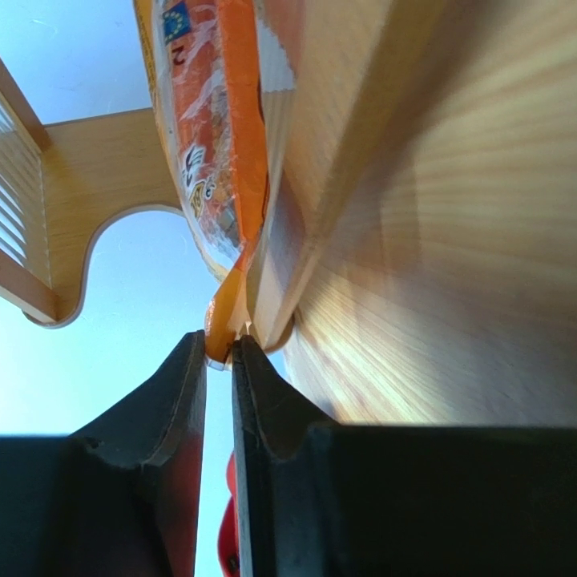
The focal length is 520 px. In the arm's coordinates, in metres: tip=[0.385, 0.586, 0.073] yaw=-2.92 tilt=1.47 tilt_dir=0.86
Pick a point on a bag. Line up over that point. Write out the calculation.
Bag: pixel (218, 132)
Going straight down, the gripper lands at: (216, 346)
Gap right in the image ≈ -0.058 m
Gap up in the image ≈ 0.009 m
Image right, in the arm's axes = (cos(yaw), sin(yaw)) = (cos(-2.92), sin(-2.92)) = (-0.976, -0.220)
Image up, in the arm's axes = (-sin(yaw), cos(yaw)) = (0.220, -0.976)
Move = gap right × image right + gap up × image up = -0.058 × (-0.976, -0.220) + 0.009 × (0.220, -0.976) = (0.059, 0.004) m
Goal = tip + move = (0.385, 0.586) + (0.059, 0.004) = (0.444, 0.590) m
Length of the move = √(0.059² + 0.004²) = 0.059 m
Lined up before moving (within 0.02 m)? 0.059 ≥ 0.02, so no
